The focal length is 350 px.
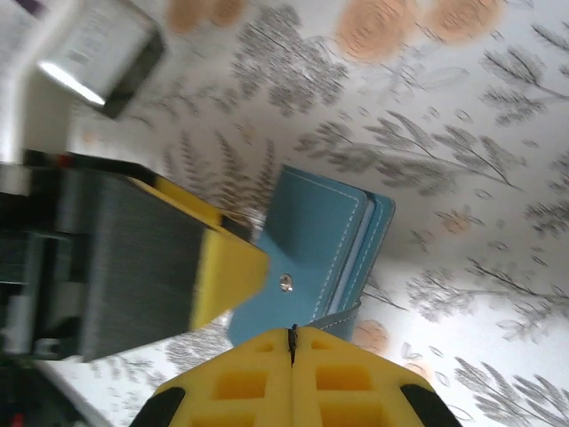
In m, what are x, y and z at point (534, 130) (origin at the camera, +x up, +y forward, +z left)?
(0.035, 0.144, -0.104)

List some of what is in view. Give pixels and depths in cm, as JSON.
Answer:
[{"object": "cards", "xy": [98, 49], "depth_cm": 12.3}]

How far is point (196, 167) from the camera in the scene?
237 millimetres

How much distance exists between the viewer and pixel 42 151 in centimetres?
13.7

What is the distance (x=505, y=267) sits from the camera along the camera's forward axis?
14.7cm

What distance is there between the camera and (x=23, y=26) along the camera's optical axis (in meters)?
0.37

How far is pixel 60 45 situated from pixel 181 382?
0.12 metres

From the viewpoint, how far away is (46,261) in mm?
111

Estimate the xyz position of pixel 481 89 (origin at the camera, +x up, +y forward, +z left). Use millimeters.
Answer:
(56, 154, -87)

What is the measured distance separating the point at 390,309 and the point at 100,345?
125 millimetres

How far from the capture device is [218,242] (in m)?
0.12

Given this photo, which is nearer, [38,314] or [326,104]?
[38,314]

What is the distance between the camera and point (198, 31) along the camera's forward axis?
242 mm

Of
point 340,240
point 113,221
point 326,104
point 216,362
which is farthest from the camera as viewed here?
point 326,104

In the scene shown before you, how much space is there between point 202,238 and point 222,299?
0.081ft

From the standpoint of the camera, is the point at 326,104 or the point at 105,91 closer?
the point at 105,91

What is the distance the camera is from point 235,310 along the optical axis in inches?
7.70

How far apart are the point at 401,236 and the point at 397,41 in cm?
9.8
